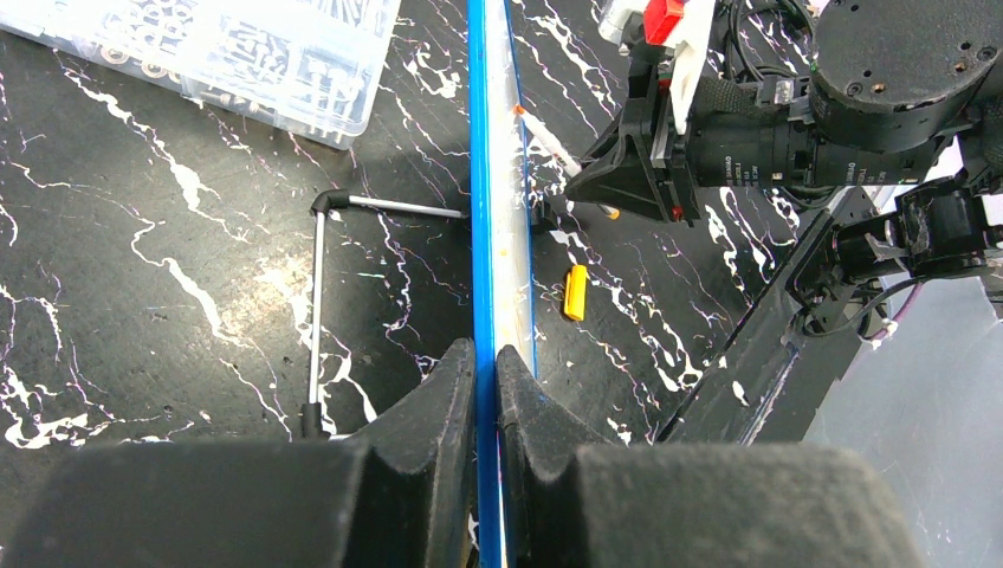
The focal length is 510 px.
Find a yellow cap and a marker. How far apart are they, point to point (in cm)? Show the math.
Yellow cap: pixel (576, 281), depth ≈ 39.2 cm
Marker: pixel (541, 133), depth ≈ 40.4 cm
Gap in the image plane ≈ 12.0 cm
Depth gap = 40.4 - 39.2 = 1.2 cm
Total distance = √(gap in the image plane² + depth gap²) = √(12.0² + 1.2²) = 12.1 cm
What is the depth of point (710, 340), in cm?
45.1
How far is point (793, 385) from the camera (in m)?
0.487
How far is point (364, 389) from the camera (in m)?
0.316
